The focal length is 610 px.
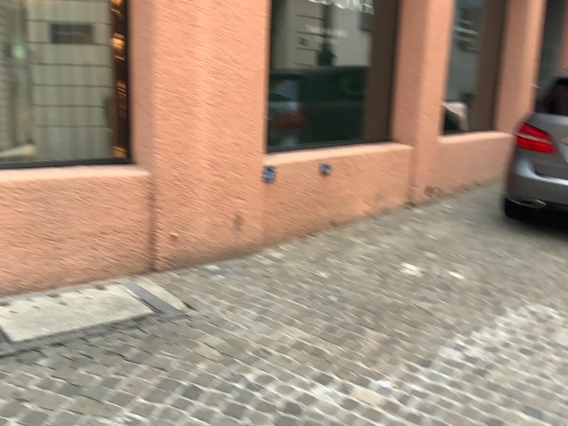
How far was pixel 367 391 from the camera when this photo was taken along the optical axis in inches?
108

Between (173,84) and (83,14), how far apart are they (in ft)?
2.43

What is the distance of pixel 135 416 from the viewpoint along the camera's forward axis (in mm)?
2289

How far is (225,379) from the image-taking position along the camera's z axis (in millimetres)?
2648

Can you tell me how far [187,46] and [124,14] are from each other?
551 millimetres

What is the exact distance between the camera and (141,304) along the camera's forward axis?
11.0ft

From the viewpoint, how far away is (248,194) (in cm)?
423

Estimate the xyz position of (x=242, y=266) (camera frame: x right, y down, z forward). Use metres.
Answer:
(-0.28, 0.36, 4.12)

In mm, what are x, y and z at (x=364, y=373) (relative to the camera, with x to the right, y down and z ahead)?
(373, 750, 2890)

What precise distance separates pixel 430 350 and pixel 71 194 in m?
2.15

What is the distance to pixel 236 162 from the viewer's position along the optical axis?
13.5ft

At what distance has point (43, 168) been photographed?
12.2ft

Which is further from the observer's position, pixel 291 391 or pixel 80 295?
pixel 80 295

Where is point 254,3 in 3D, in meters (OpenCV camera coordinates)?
(-0.19, -1.34, 3.92)

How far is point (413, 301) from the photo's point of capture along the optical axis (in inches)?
152

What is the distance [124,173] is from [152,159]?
24 centimetres

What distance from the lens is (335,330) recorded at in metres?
3.32

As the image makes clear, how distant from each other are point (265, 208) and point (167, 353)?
1.79 metres

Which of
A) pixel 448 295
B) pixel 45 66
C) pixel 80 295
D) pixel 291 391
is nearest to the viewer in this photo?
pixel 291 391

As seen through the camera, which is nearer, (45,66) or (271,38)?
(45,66)

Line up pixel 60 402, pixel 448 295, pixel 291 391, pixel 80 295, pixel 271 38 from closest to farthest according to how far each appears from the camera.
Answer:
pixel 60 402 < pixel 291 391 < pixel 80 295 < pixel 448 295 < pixel 271 38

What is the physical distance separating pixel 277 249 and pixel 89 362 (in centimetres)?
212

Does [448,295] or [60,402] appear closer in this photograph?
[60,402]
